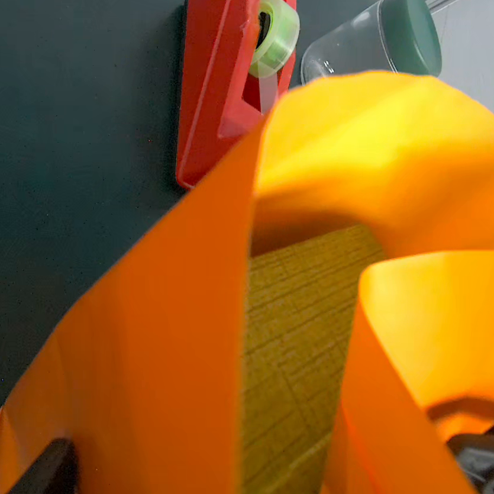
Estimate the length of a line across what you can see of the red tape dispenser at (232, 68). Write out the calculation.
Physical size ≈ 7.7 cm
Edge pixels: (183, 65), (291, 73)
Size in pixels = √((291 − 183)² + (73 − 65)²) = 108 px
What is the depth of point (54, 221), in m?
0.214
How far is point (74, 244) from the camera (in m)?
0.220
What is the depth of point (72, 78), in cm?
23.6
